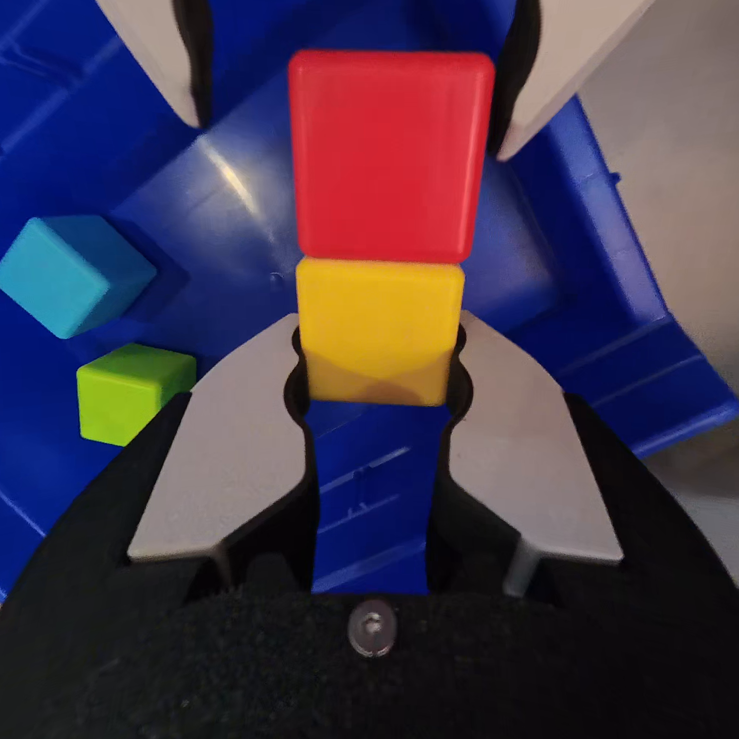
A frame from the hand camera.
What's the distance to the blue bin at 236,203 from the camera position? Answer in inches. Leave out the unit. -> 8.1
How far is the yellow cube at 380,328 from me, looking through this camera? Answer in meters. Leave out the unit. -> 0.103
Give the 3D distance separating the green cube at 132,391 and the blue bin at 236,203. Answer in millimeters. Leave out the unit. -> 108
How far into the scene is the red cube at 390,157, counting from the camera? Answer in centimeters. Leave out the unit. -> 8.3
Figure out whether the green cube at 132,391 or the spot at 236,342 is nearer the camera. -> green cube at 132,391
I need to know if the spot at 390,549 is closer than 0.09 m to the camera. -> Nope.
